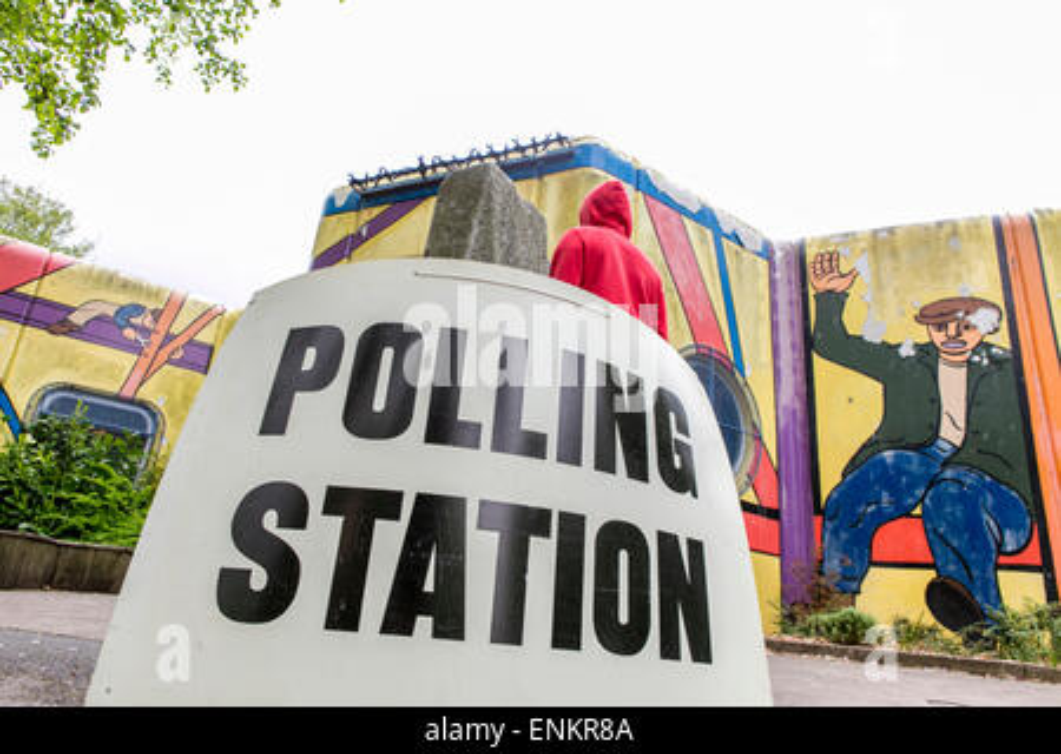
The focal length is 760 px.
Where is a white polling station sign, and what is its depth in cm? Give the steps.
Location: (442, 510)
Edge pixels: (149, 519), (734, 500)
Size in the image = √((734 - 149)² + (519 - 500)²) = 585 px
True size ≈ 54.0 cm
Distance from the camera = focal length × true size / size in the image = 760 × 54.0 / 585 = 70.2 cm
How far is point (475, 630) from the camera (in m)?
0.678
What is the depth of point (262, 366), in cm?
72.4
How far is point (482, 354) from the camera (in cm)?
72.4
